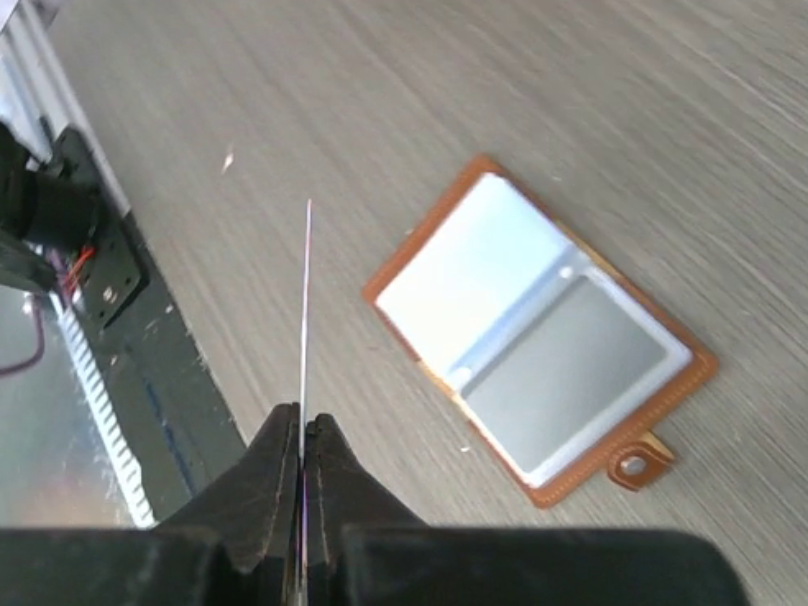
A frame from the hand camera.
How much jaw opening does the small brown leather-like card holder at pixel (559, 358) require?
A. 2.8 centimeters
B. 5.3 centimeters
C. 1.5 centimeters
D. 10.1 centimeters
D. 10.1 centimeters
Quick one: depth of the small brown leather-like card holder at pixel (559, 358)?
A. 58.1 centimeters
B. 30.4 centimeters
B. 30.4 centimeters
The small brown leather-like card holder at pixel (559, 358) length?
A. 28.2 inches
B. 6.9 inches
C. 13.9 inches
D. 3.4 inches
B. 6.9 inches
